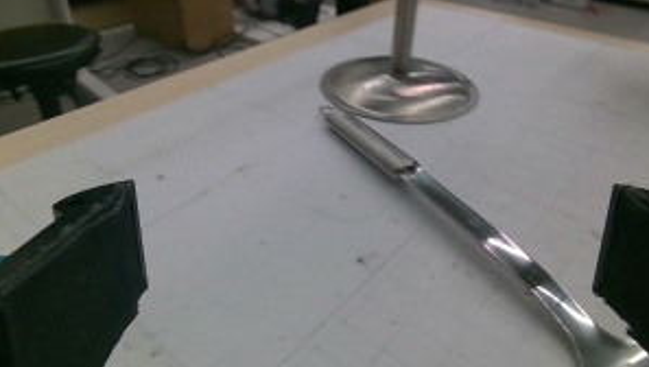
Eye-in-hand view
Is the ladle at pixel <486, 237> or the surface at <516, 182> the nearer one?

The ladle at pixel <486, 237>

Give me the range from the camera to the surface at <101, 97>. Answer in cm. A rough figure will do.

165 centimeters

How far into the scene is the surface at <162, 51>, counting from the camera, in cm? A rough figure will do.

221 centimeters

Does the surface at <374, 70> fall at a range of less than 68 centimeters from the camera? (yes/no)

Yes

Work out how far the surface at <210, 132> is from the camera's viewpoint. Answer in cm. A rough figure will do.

38 centimeters

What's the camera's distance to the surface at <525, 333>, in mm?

228 millimeters

